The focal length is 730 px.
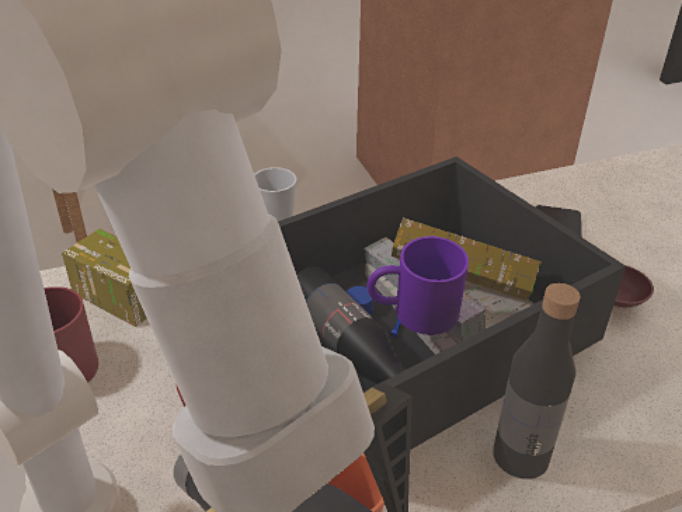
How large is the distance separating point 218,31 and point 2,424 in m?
0.47

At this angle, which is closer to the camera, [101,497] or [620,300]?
[101,497]

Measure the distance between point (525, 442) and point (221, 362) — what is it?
0.56 m

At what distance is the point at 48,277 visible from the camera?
102.4 centimetres

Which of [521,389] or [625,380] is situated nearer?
[521,389]

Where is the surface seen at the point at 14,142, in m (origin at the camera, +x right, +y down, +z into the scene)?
(-0.110, -0.038, 0.244)

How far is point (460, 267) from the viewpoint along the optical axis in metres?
0.85

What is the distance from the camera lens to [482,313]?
883mm

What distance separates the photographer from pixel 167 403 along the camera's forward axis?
850 millimetres

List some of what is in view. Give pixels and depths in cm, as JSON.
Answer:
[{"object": "box", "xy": [104, 277], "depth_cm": 92.3}, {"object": "mug", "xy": [423, 295], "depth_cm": 81.6}, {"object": "bottle", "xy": [348, 326], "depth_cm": 86.9}]

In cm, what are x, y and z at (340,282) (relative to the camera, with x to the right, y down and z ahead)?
(-0.1, 3.7, 101.9)

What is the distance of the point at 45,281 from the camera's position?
101.6 centimetres

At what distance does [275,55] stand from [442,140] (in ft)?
5.74

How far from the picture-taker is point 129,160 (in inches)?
8.98

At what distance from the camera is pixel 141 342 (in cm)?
92.6

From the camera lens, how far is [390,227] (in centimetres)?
104.7

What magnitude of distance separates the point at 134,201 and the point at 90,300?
2.602ft
